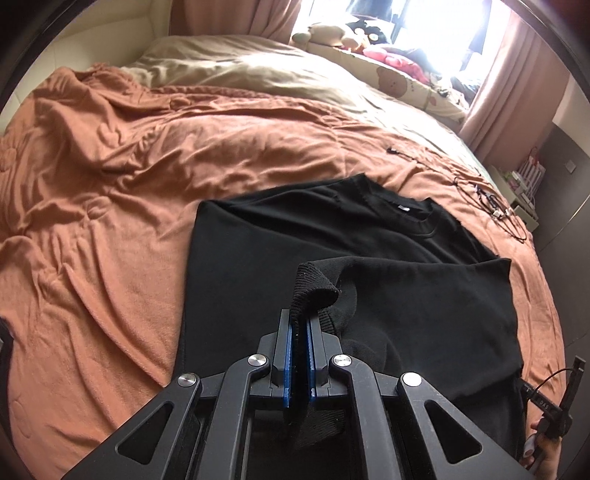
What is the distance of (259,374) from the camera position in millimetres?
67

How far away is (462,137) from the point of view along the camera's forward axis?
979 mm

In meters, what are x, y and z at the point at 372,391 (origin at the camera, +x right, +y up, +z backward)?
(0.022, -0.039, -0.056)

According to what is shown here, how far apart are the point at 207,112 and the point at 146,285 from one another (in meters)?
0.38

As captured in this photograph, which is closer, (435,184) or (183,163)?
(183,163)

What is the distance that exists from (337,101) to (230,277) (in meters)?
0.59

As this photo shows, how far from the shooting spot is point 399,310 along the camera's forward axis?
0.25 m

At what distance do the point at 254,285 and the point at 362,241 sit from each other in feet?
0.50

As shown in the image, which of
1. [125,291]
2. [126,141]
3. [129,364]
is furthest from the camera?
[126,141]

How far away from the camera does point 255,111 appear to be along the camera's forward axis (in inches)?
16.38

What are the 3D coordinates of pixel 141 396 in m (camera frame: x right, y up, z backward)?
(-0.141, -0.127, -0.143)

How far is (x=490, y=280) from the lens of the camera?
30.0 cm

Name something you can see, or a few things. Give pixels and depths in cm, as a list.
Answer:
- orange blanket [110,184]: 26.6 cm
- beige duvet [240,70]: 46.1 cm

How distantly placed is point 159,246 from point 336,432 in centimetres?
26.0

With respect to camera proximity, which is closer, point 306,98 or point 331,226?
point 331,226

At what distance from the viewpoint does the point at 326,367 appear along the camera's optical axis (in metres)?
0.07

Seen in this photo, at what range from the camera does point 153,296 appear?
0.671ft

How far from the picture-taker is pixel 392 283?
0.26m
